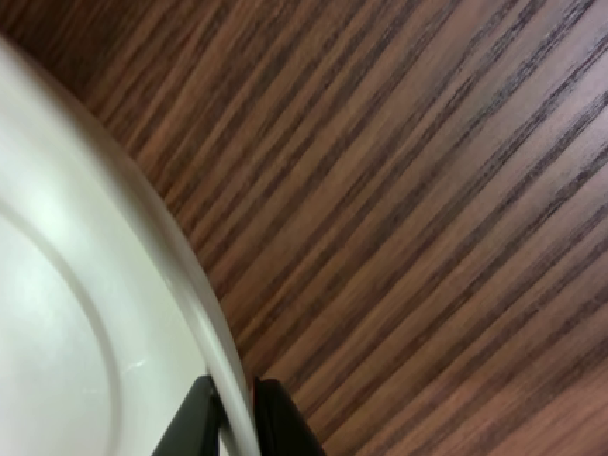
### Would you say the spot at x=380, y=353 is behind the spot at x=35, y=102, depth-wise, from the camera's view?
yes

### distance from the spot at x=35, y=102 to the spot at x=294, y=308, in centimeters? Leave out the unit.
6.8

### Range to the spot at x=396, y=142, in centimeters? Leave out the unit.
9.2

### What is the distance between the spot at x=66, y=445 and the spot at x=380, y=353, measured point to point, in centimeters? Leave out the unit.
8.0

### Work out how far the spot at x=66, y=445 is from the camera's viewpoint. Give it in centimeters. Leave out the unit.
10.6

